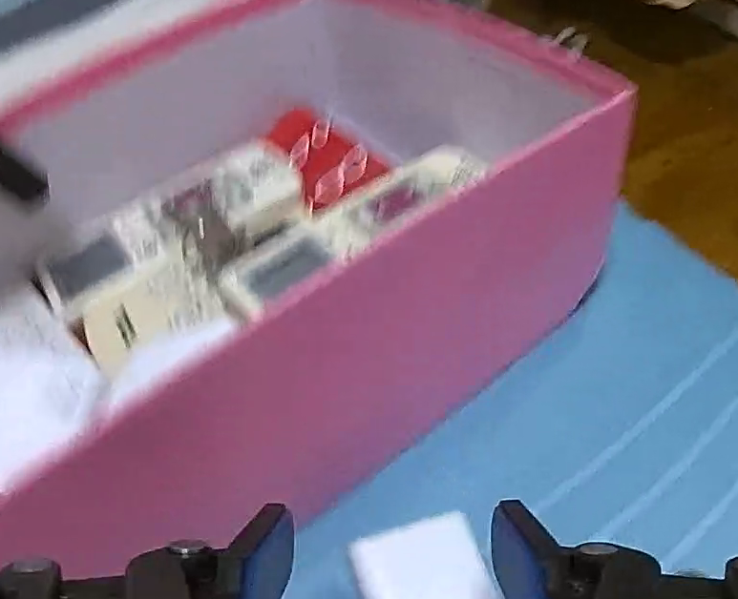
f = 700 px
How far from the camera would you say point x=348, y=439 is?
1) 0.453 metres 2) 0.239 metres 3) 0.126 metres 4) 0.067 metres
2)

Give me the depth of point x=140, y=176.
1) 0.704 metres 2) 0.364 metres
2)

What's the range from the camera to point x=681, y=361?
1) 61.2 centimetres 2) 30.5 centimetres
2)

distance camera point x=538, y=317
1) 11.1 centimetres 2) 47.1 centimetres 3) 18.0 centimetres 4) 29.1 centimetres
4)

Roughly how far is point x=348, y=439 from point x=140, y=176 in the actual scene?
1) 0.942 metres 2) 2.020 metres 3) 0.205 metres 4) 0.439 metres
3)

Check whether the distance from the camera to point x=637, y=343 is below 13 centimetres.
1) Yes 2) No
2)

